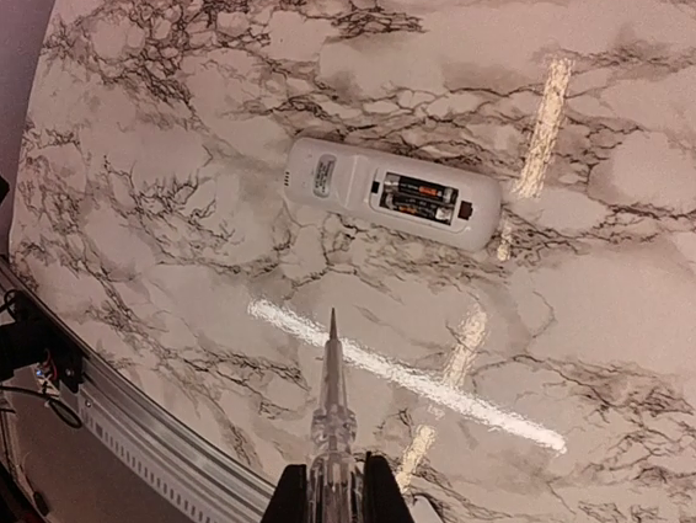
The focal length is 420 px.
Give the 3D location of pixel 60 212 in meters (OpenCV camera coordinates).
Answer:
(-0.353, -0.062, 0.437)

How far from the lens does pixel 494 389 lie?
0.257 meters

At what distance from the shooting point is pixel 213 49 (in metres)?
0.318

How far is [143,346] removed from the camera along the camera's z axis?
15.31 inches

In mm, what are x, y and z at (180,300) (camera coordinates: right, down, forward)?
(-150, 35, 359)

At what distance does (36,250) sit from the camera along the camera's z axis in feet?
1.560

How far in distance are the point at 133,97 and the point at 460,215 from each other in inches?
13.13

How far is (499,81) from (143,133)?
0.316 metres

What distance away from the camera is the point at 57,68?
426mm

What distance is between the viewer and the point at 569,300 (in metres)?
0.234

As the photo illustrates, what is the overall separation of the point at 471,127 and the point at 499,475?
23.4 centimetres

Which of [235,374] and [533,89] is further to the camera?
[235,374]

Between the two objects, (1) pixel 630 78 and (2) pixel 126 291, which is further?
(2) pixel 126 291

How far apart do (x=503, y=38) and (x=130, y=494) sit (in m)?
0.616

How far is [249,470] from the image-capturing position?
35.0 cm

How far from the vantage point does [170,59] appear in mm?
339

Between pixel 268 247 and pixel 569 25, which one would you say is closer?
pixel 569 25

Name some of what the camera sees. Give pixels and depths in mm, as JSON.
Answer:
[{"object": "thin silvery pick", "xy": [332, 379], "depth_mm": 122}, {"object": "batteries", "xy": [421, 198], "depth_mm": 245}]
